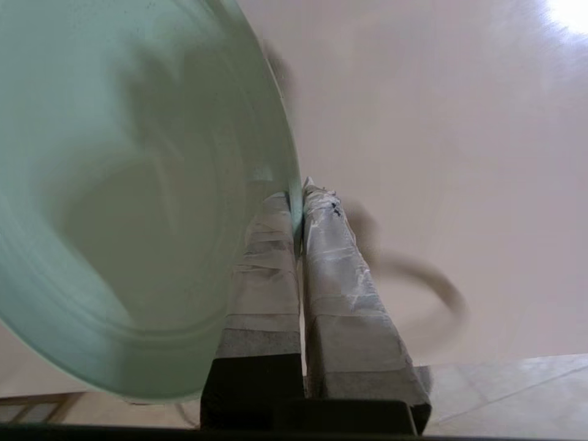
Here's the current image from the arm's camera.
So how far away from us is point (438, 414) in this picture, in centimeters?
139.2 cm, roughly.
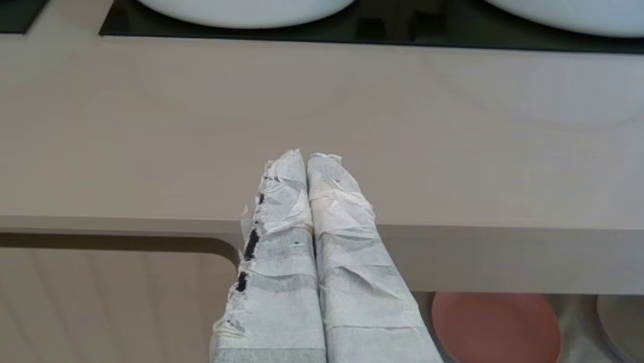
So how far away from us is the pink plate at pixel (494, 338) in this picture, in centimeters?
80.5 cm, roughly.
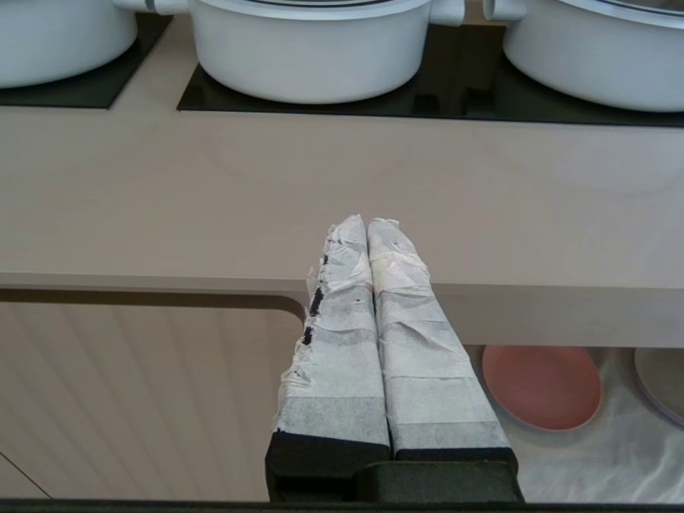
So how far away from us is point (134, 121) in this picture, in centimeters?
53.5 cm, roughly.
